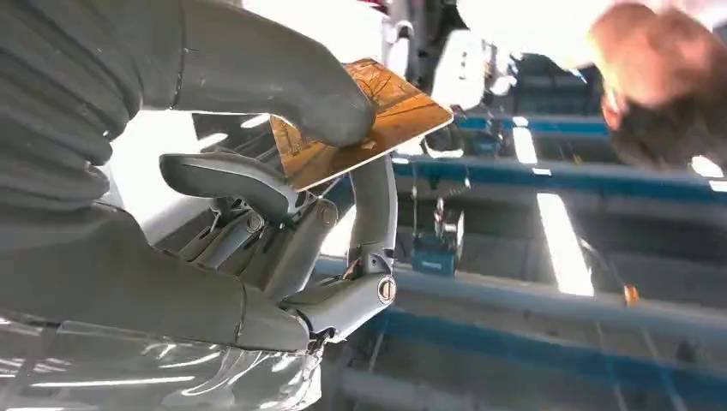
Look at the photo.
Depth to point (x=465, y=340), please. (in m) Answer in a sentence.
=> Measured from the camera, point (x=465, y=340) is 2.05 metres away.
Point (x=545, y=297) or point (x=469, y=84), farther from camera? Answer in a sentence.
=> Comparing point (x=469, y=84) and point (x=545, y=297), the more distant object is point (x=545, y=297).
Find the real distance, not the image one, between point (x=545, y=297) and point (x=423, y=325). (in m) Answer in a sentence.
=> In the real scene, point (x=545, y=297) and point (x=423, y=325) are separated by 0.75 metres, point to point.
Which is farther away in this picture, point (x=447, y=91) or point (x=423, y=325)? Answer in a sentence.
=> Of point (x=447, y=91) and point (x=423, y=325), the one with the larger depth is point (x=423, y=325).
Please estimate how far point (x=465, y=340) lies from point (x=479, y=339). (in m) Answer in a sentence.
=> The Euclidean distance from point (x=465, y=340) to point (x=479, y=339) measures 0.08 metres.
